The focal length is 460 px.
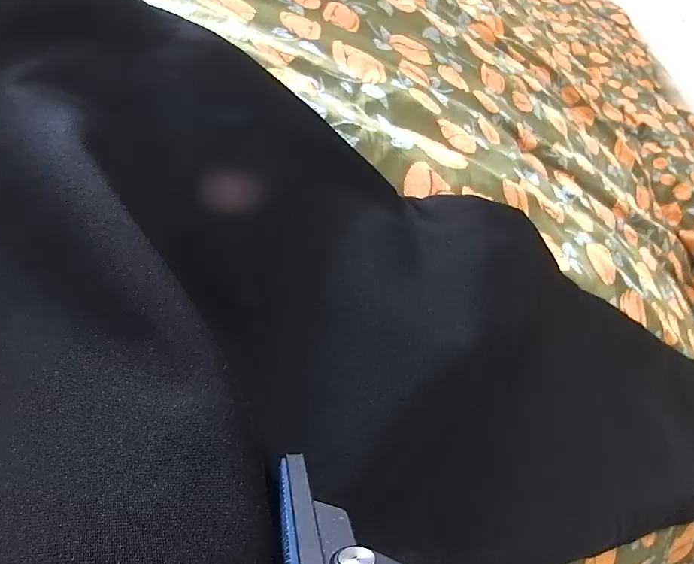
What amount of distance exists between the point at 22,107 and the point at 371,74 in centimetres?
25.6

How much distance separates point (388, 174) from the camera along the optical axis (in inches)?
9.80

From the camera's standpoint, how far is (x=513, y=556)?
0.15m

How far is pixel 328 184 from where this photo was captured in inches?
7.50

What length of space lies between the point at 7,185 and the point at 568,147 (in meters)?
0.54

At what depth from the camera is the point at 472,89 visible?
42.0cm

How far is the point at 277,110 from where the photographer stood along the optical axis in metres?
0.19

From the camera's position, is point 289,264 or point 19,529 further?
point 289,264

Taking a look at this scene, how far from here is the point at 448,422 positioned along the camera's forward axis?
16.5cm

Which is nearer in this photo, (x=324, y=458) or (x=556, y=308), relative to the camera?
(x=324, y=458)

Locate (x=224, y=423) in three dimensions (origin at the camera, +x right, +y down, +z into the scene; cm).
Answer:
(-2.7, 3.1, 9.7)

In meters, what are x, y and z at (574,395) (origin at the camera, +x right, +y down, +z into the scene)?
(0.118, 0.052, 0.212)

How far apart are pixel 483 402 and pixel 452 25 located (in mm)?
508

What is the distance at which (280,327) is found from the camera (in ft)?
0.50

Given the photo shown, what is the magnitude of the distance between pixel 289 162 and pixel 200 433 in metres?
0.12

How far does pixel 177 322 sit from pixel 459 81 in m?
0.40

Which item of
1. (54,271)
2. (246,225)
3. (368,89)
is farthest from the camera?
(368,89)

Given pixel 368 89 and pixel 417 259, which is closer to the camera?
pixel 417 259

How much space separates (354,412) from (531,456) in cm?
9.1

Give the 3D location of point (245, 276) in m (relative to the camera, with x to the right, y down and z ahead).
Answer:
(-0.034, -0.002, 0.153)

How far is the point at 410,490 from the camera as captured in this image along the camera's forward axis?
144mm

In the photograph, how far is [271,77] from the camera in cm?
19.0

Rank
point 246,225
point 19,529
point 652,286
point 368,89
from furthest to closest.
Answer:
point 652,286
point 368,89
point 246,225
point 19,529
